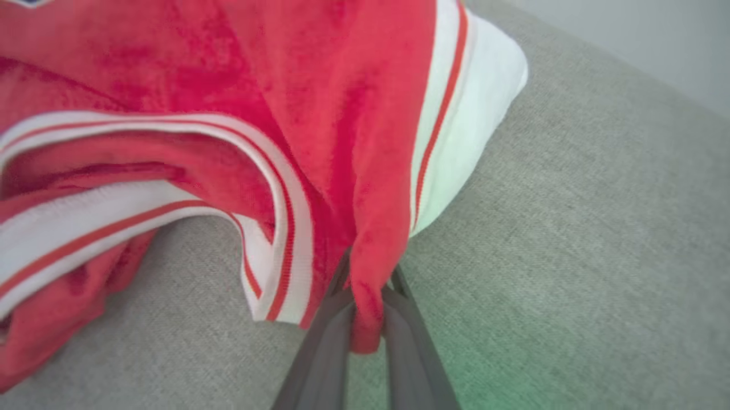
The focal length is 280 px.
(1) What is the depth value of point (603, 215)? Tell me briefly.
Solution: Point (603, 215) sits about 13.4 cm away.
(2) Point (450, 305) or point (619, 195), which one's closer? Tell me briefly.
Solution: Point (450, 305) is the nearer one.
(3) What's the camera's distance to point (678, 238)? Tell me briefly.
Solution: The depth is 13.2 cm.
